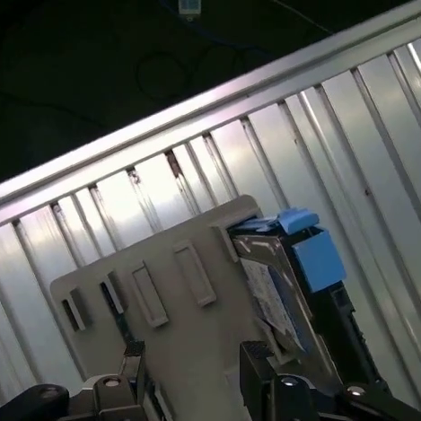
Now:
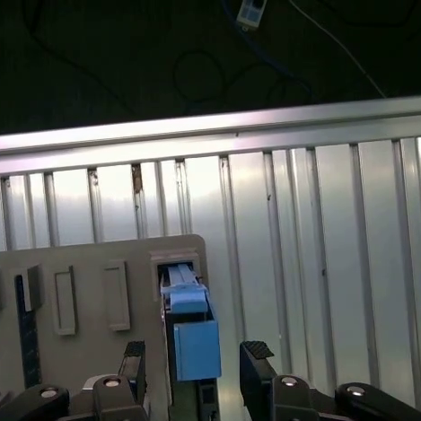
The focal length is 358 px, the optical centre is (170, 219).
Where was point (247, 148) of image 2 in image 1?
[262, 104]
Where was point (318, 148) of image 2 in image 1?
[324, 83]
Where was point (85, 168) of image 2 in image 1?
[124, 170]
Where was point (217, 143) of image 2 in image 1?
[233, 108]
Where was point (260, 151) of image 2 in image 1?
[274, 102]
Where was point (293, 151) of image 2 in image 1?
[303, 93]
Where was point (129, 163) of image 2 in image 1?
[162, 152]
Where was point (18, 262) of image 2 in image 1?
[93, 275]
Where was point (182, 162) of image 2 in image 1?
[208, 136]
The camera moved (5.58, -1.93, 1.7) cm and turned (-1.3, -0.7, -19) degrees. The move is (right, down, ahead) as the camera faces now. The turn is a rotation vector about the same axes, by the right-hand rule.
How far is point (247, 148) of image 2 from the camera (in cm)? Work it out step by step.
Match in image 1: (262, 104)
Lens distortion: small
Without the rotation = (262, 104) rotated by (1.3, 0.7, 19) degrees = (301, 132)
Disparity in x = 301 - 247 = 54 px
Pixels from centre = 301 - 170 = 131 px
Depth = (focal length * move right - pixels from centre * move ahead) / disparity = (358 * 5.58 - 131 * 1.7) / 54 = (1997.64 - 222.7) / 54 = 1774.94 / 54 = 32.9 cm
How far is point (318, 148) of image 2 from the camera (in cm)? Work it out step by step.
Match in image 1: (324, 83)
Lens distortion: small
Without the rotation = (324, 83) rotated by (1.3, 0.7, 19) degrees = (368, 132)
Disparity in x = 368 - 318 = 50 px
Pixels from centre = 368 - 170 = 198 px
Depth = (focal length * move right - pixels from centre * move ahead) / disparity = (358 * 5.58 - 198 * 1.7) / 50 = (1997.64 - 336.6) / 50 = 1661.04 / 50 = 33.2 cm
